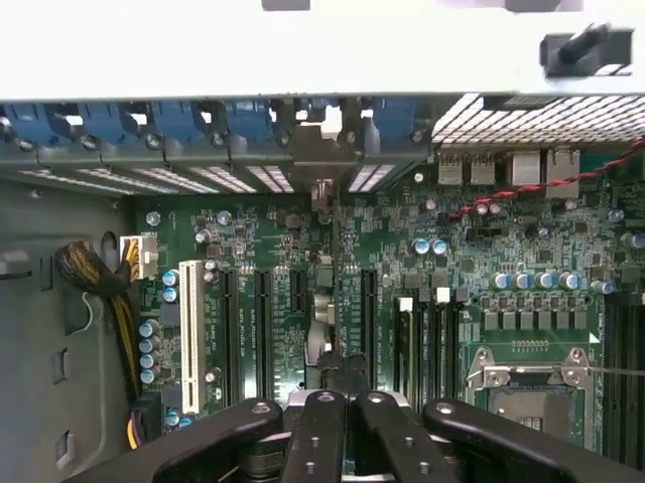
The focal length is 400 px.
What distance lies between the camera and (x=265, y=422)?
0.097 metres

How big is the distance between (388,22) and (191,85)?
0.138 ft

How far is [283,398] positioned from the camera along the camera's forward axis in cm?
23.4

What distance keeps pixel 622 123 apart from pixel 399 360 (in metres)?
0.156

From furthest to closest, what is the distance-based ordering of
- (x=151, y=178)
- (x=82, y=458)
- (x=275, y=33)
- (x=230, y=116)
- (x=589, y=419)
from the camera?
(x=589, y=419) → (x=82, y=458) → (x=151, y=178) → (x=230, y=116) → (x=275, y=33)

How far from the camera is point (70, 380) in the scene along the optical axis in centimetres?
18.3

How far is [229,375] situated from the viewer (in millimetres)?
233

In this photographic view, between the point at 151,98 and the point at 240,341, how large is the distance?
17.5cm

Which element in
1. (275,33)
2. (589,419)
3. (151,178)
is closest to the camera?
(275,33)

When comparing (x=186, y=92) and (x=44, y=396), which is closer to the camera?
(x=186, y=92)

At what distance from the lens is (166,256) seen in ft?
0.762

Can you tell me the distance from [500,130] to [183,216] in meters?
0.173

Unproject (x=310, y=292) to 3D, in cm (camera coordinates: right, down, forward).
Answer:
(-0.6, 2.7, 23.2)

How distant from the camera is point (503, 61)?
0.265 ft

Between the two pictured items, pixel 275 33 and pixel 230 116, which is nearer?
pixel 275 33

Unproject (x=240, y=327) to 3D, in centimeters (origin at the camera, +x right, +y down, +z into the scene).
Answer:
(-4.8, 4.8, 23.3)

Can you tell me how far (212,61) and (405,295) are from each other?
0.592 feet

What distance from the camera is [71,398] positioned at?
0.183 meters

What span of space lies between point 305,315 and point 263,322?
0.99 inches

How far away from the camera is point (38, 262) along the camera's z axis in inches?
6.44

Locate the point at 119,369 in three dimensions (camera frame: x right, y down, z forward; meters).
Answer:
(-0.115, 0.070, 0.224)

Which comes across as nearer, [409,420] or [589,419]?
[409,420]

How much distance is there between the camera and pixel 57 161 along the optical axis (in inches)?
4.90
